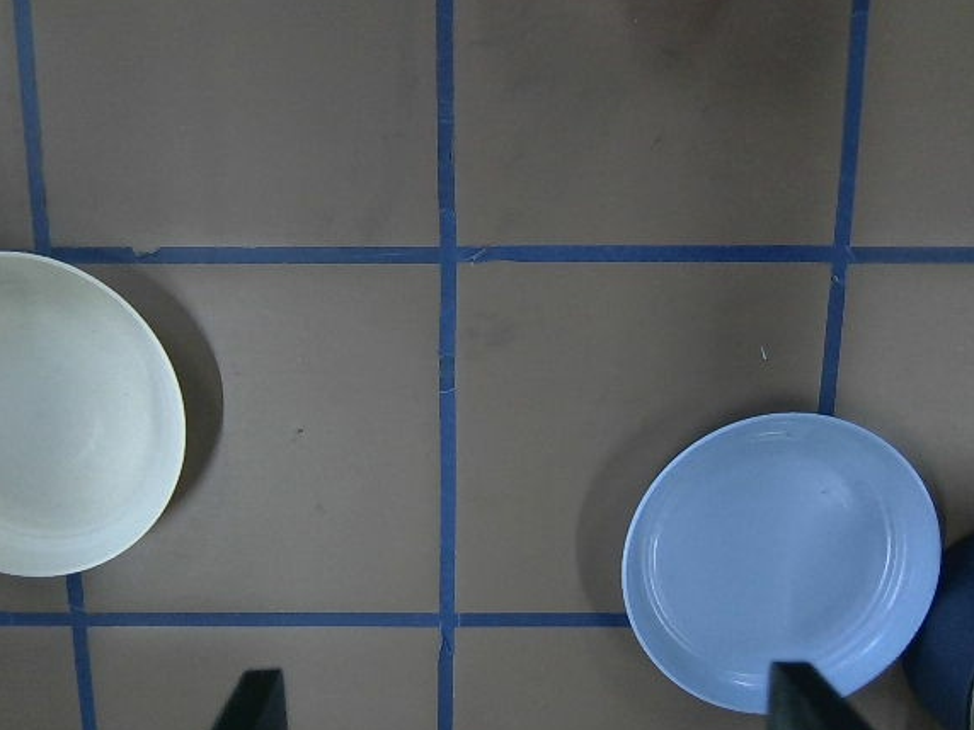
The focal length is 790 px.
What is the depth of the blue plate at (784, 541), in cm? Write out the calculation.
Real size ~ 19.7 cm
Edge pixels: (625, 594), (938, 525)
Size in pixels = sqrt((938 - 625)**2 + (594 - 525)**2) = 321 px
Distance from the camera = focal length * real size / size in pixels = 790 * 19.7 / 321 = 48.5 cm
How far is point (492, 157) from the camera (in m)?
0.470
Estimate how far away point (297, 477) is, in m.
0.510
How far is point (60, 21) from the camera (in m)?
0.456
